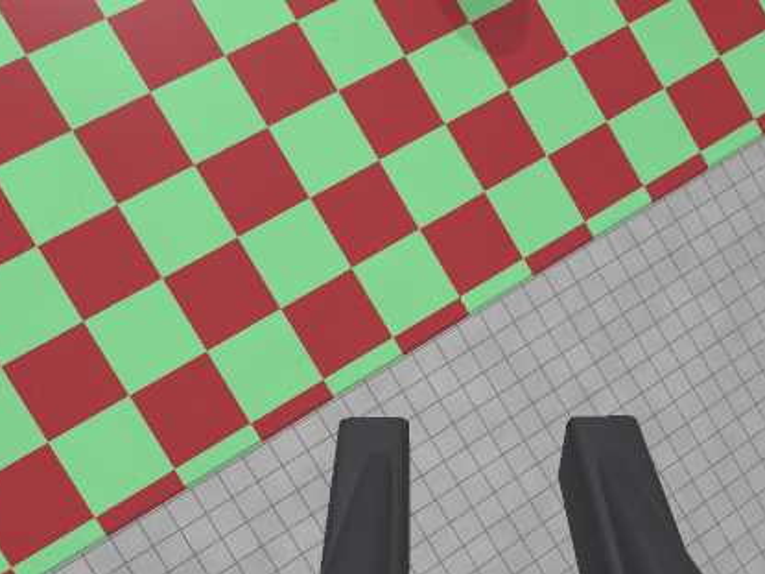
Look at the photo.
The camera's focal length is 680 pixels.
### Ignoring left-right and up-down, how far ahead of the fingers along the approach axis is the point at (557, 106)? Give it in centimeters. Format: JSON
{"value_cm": 31.1}

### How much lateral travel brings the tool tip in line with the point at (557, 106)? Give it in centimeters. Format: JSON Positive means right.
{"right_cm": 6.9}

